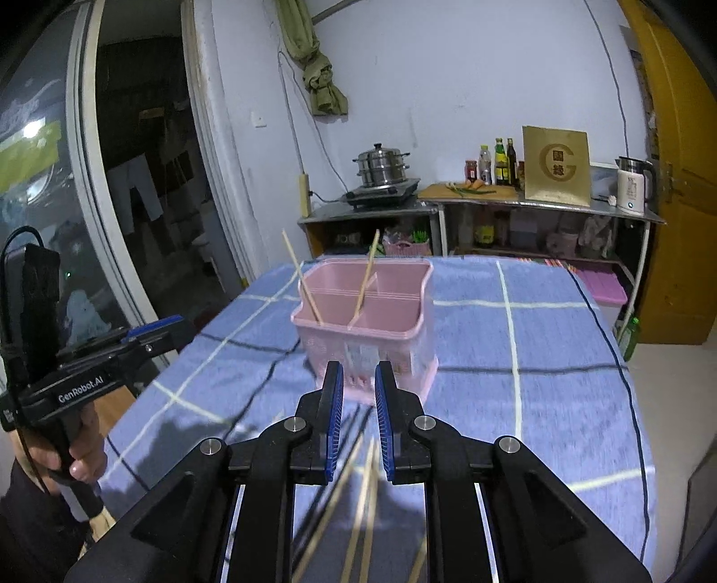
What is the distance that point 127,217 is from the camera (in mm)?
1818

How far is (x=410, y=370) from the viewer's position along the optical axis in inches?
10.39

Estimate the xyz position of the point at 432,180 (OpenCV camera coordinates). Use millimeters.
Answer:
(443, -707, 1461)

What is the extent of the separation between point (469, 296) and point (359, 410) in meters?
0.284

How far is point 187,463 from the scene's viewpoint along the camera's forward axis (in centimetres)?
5.5

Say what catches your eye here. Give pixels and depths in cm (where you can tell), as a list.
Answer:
- kettle (633, 183)
- checked cloth (538, 358): 30.0 cm
- pink divided utensil holder (365, 314): 30.5 cm

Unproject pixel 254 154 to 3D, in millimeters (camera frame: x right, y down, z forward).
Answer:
(-483, -696, 1110)

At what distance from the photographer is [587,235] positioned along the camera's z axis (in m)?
1.017

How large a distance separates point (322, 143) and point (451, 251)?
40.21 inches

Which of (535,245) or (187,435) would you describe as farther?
(535,245)

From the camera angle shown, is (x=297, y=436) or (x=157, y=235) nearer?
(x=297, y=436)

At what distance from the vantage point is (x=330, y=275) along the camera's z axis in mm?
358

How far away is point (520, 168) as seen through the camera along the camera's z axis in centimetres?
113.1

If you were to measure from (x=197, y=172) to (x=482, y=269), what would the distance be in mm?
2974

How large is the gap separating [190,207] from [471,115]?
300.6 cm

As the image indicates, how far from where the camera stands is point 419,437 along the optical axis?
0.073 metres

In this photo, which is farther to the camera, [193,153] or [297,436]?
[193,153]

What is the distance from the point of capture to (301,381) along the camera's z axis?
0.364m
